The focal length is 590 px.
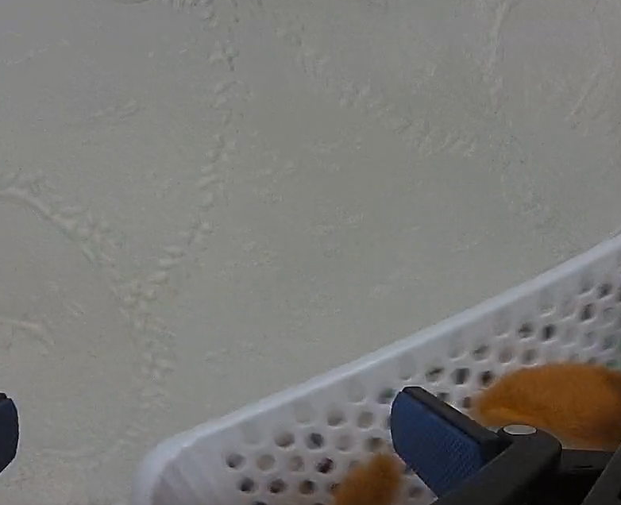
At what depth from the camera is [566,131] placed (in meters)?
0.369

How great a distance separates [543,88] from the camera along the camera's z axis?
36.2 cm

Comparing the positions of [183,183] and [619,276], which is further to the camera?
[183,183]

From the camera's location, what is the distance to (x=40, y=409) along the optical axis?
0.337 meters

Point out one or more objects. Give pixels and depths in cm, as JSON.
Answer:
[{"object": "basket", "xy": [461, 351], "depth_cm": 25.3}, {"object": "cream embossed cushion", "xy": [183, 73], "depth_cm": 32.1}]

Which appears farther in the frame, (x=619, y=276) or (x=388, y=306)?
(x=388, y=306)

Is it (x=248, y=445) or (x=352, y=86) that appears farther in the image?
(x=352, y=86)

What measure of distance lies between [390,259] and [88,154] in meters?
0.189

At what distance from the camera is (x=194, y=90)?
323 mm

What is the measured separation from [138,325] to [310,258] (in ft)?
0.359

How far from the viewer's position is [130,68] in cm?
31.4

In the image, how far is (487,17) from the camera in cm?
34.8

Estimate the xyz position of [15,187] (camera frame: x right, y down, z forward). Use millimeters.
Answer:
(-170, -38, 311)

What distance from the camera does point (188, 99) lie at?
0.323 meters

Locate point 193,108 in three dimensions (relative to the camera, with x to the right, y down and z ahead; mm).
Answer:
(-65, -82, 325)

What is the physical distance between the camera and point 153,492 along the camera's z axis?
22.8 cm

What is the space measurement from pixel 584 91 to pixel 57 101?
1.119 feet

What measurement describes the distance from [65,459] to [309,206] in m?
0.227
